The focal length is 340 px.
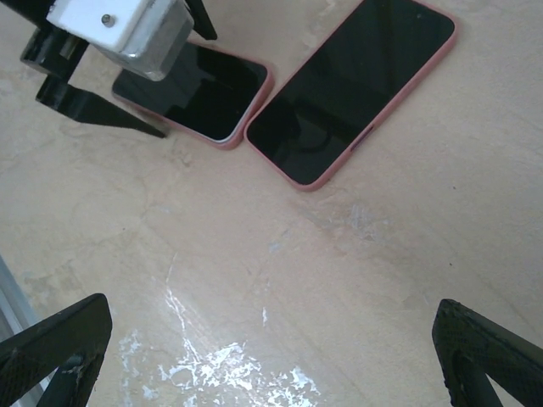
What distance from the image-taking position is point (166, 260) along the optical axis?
9.86 inches

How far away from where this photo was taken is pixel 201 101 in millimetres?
267

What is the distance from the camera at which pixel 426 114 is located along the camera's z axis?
0.704ft

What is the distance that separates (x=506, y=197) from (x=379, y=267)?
81 mm

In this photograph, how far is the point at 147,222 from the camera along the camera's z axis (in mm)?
266

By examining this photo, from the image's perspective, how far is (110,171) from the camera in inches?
11.56

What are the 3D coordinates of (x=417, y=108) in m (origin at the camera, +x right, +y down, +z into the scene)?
(0.097, -0.061, 0.218)

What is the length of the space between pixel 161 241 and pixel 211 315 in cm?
7.1

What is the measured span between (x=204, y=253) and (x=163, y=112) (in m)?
0.13

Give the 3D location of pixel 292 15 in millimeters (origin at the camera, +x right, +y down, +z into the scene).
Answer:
(19, -152, 271)

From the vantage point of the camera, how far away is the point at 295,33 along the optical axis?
26.6 cm

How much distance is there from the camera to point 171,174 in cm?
27.0

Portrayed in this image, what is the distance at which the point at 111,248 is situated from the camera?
0.27 meters

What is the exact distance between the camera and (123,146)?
296mm

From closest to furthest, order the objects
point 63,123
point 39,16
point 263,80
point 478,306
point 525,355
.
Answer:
point 525,355 < point 478,306 < point 39,16 < point 263,80 < point 63,123

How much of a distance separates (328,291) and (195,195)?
0.12 m

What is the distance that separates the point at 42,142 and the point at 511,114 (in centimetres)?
39.9

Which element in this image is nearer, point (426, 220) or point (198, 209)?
point (426, 220)

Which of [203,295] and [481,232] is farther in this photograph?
[203,295]

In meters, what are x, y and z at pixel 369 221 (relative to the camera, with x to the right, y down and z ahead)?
(0.063, 0.013, 0.209)

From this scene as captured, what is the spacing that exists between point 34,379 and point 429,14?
270 mm

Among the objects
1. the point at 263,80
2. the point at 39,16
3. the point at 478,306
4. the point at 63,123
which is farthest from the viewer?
the point at 63,123

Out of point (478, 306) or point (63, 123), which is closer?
point (478, 306)
